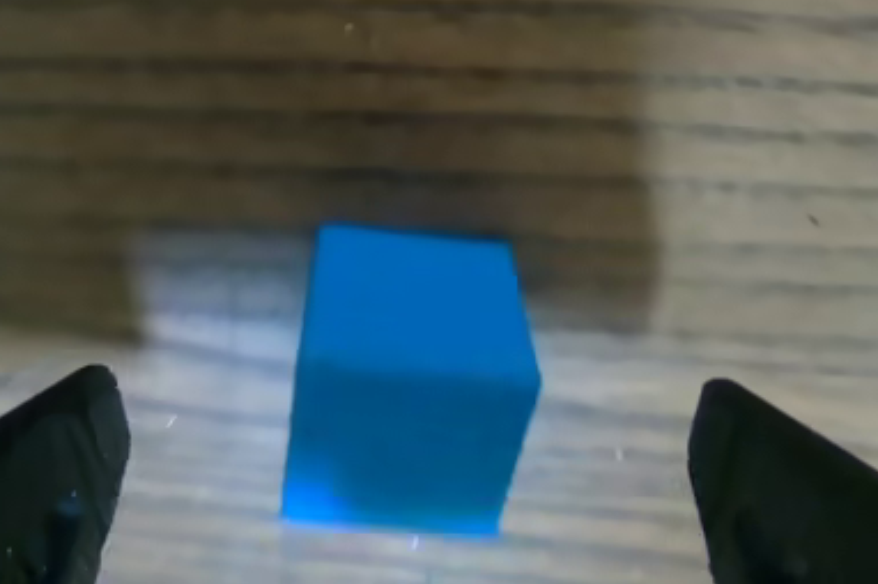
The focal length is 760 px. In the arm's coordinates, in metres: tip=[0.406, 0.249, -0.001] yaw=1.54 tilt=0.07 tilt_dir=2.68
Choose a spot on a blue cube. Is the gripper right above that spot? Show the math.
Blue cube: at (412, 380)
Going straight down, the gripper lands at: (406, 413)
Gap right in the image ≈ 0.000 m
Gap up in the image ≈ 0.017 m
Image right, in the arm's axes = (cos(yaw), sin(yaw)) = (cos(1.54), sin(1.54)) = (0.031, 1.000)
Image up, in the arm's axes = (-sin(yaw), cos(yaw)) = (-1.000, 0.031)
Move = gap right × image right + gap up × image up = 0.000 × (0.031, 1.000) + 0.017 × (-1.000, 0.031) = (-0.017, 0.001) m
Goal = tip + move = (0.406, 0.249) + (-0.017, 0.001) = (0.389, 0.250) m
Length of the move = √((-0.017)² + 0.001²) = 0.017 m
Lined up (within 0.02 m)? 0.017 < 0.02, so yes
